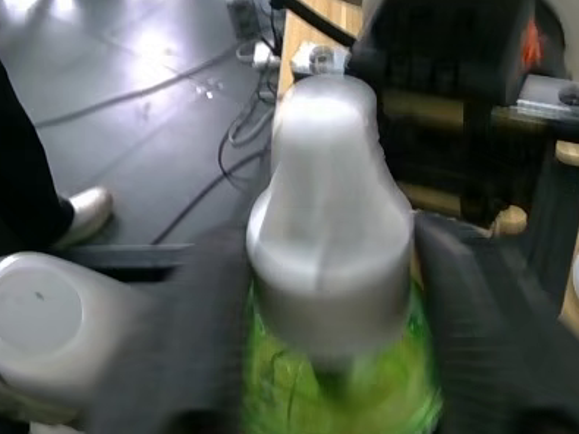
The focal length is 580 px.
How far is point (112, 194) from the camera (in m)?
1.220
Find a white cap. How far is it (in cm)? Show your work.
Location: (330, 230)
Edge pixels: (252, 216), (413, 222)
Apparent size = sqrt((413 - 252)^2 + (222 - 216)^2) = 161 px
Real size: about 2.4 cm
Depth = focal length * real size / apparent size = 580 * 2.4 / 161 = 8.6 cm
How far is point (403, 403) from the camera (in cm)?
9.5
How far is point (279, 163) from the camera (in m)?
0.081
